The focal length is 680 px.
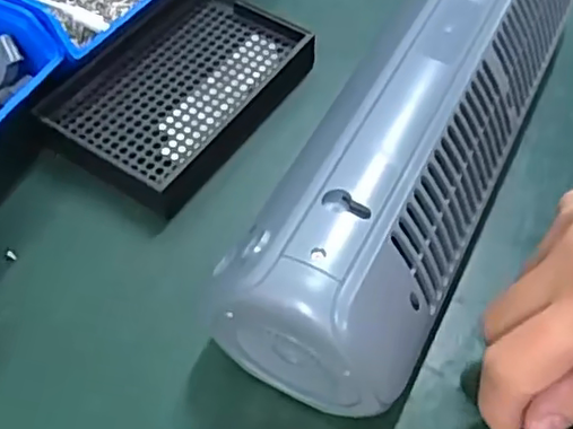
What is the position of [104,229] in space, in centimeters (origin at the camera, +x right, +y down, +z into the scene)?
(-8.9, 0.7, 33.3)

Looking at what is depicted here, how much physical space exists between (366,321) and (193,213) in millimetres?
132

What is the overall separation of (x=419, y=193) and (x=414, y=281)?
0.03 meters

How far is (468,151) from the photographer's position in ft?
0.94

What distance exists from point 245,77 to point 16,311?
6.70 inches

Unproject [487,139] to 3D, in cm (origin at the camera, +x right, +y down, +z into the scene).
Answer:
(9.0, -3.4, 29.9)

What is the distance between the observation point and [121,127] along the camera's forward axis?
13.92 inches

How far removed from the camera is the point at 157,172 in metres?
0.34

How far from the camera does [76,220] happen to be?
1.099ft

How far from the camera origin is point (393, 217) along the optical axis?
0.24 meters

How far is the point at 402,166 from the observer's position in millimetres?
256

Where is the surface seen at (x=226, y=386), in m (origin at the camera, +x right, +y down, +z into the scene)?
(-0.025, 0.073, 0.289)

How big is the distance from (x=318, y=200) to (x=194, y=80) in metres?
0.16

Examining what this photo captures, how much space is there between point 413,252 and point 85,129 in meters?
0.19

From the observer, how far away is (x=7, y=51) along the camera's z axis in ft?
1.09

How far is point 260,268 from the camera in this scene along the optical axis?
234 millimetres

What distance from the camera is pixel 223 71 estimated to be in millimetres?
377
